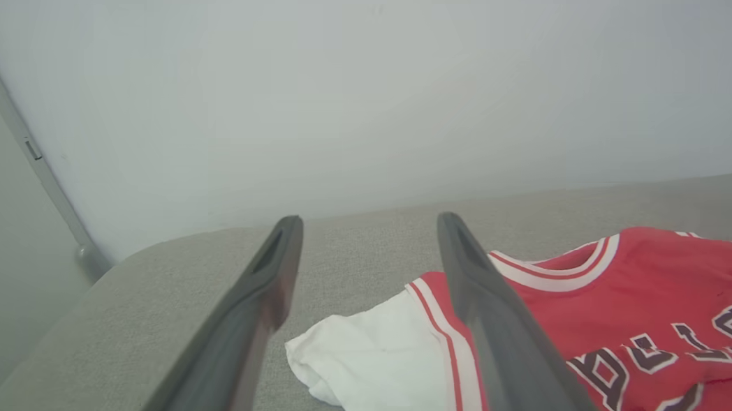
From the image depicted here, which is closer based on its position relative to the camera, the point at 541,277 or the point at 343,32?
the point at 541,277

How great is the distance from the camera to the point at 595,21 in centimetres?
52.4

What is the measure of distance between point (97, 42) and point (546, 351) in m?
0.724

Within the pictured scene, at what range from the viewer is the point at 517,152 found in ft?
2.058

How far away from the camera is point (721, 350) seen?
0.191 meters

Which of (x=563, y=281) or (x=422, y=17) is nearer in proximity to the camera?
(x=563, y=281)

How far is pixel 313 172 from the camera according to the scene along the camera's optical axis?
0.648 m

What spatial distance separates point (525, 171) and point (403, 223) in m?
0.346

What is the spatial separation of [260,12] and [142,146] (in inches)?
12.62

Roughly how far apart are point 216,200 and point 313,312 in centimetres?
45.2

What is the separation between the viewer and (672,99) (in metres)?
0.580

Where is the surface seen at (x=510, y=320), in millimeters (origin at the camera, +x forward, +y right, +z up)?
(66, 28, -23)

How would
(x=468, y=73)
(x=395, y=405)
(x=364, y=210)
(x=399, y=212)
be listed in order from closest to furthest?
(x=395, y=405) < (x=399, y=212) < (x=468, y=73) < (x=364, y=210)

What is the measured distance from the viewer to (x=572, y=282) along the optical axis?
28.0 centimetres

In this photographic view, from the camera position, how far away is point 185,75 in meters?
0.567

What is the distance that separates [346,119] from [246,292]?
0.550 metres

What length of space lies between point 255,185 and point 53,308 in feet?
1.388

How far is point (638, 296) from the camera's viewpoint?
0.843 feet

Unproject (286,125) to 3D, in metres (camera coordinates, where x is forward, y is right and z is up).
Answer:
(0.606, -0.139, 0.141)

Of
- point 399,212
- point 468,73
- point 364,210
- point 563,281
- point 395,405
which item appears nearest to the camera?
point 395,405

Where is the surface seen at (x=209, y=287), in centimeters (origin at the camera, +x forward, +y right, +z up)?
(36.9, -16.5, -8.6)

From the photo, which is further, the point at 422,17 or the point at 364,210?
the point at 364,210

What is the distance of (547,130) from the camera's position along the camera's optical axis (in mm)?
607
